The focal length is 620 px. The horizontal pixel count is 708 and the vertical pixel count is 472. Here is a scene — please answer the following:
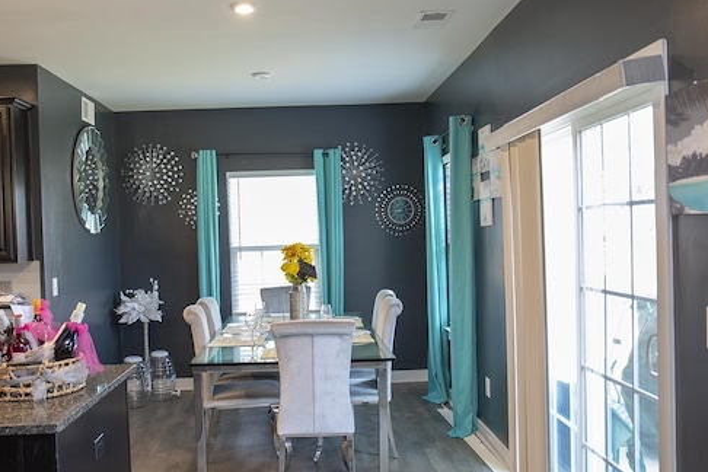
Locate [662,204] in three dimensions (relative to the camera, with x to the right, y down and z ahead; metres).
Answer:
(1.01, -0.10, 2.10)

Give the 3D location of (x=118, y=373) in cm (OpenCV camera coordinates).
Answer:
(-96, 56, 248)

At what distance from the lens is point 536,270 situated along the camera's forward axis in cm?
301

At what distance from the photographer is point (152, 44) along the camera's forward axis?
3877 mm

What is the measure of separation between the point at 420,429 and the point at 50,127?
11.4ft

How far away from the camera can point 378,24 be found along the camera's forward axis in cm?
370

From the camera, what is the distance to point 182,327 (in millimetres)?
5955

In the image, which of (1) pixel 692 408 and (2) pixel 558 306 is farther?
(2) pixel 558 306

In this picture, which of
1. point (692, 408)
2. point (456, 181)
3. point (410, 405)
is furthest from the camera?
point (410, 405)

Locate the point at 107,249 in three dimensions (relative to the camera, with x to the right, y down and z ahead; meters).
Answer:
(-2.24, 0.13, 5.53)

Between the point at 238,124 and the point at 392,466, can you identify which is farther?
the point at 238,124

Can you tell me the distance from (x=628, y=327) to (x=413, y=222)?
11.9ft

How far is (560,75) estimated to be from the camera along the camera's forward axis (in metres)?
2.96

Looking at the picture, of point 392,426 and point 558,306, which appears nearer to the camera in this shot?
point 558,306

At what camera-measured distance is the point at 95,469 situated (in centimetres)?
222

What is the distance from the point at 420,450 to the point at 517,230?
5.73 ft

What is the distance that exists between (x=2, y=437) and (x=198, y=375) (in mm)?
1487

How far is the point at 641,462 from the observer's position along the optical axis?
2.50m

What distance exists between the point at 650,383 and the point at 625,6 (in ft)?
4.62

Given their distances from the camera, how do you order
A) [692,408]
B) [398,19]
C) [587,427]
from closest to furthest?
[692,408], [587,427], [398,19]

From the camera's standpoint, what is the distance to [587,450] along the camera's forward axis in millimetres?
2929

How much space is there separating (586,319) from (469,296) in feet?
4.66

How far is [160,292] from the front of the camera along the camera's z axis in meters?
5.94
